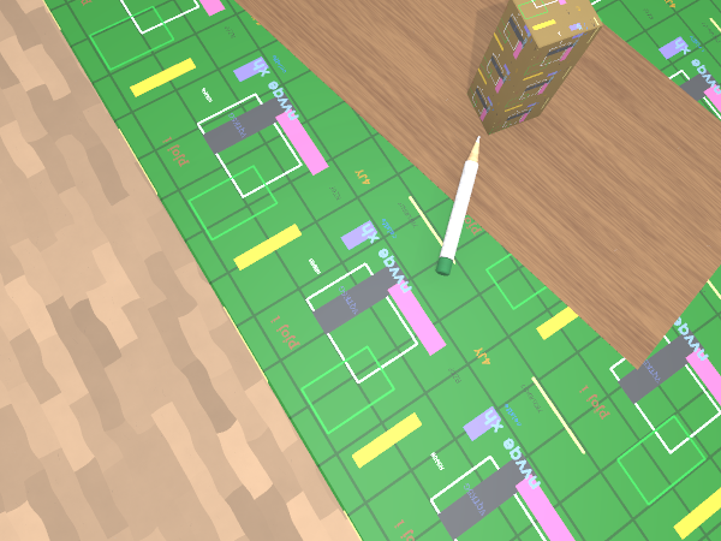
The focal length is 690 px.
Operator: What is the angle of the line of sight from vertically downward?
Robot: about 14 degrees
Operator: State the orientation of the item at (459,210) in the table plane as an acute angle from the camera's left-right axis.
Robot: about 73 degrees
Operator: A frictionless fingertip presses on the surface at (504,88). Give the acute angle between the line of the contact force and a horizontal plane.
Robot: about 0 degrees
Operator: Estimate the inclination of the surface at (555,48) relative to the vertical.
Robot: about 0 degrees
